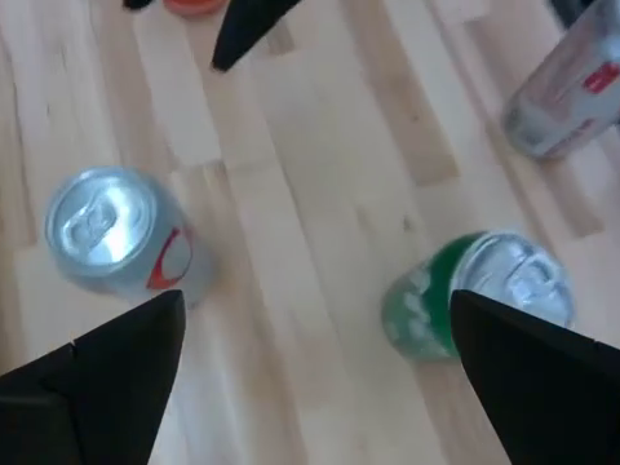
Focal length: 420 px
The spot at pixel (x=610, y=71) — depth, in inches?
That's 10.0 inches.

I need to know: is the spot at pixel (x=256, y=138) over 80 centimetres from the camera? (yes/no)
No

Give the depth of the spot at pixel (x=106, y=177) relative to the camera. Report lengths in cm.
Looks like 19.6 centimetres.

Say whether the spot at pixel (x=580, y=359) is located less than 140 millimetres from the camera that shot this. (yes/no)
Yes

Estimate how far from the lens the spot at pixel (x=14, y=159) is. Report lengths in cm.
Approximately 32.1 centimetres.

